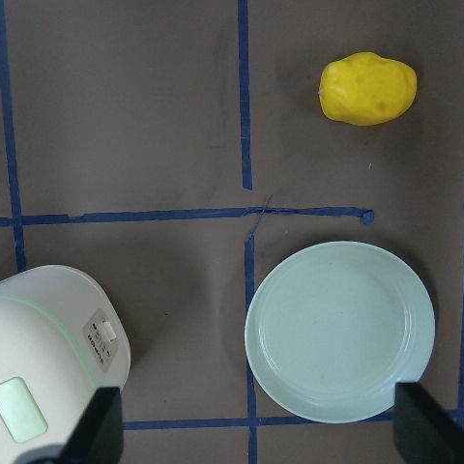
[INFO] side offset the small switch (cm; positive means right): -11.4
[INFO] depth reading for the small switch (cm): 40.5
